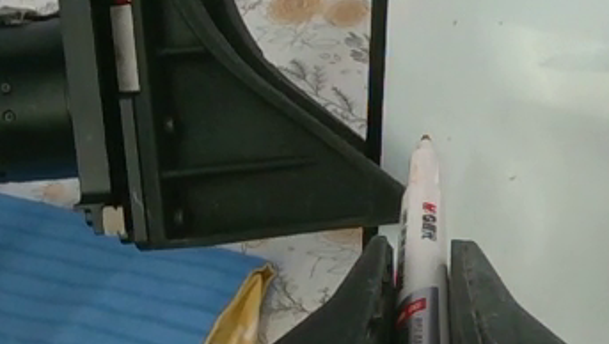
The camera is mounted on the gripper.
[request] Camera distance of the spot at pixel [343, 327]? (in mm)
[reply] 99 millimeters
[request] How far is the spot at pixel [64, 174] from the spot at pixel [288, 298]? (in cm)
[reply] 16.2 centimeters
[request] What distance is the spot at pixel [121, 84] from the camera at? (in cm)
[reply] 24.7 centimeters
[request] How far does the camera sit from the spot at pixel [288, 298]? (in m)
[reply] 0.404 meters
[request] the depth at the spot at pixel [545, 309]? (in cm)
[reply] 25.8 centimeters
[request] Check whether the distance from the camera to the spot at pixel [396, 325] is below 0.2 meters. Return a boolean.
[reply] true
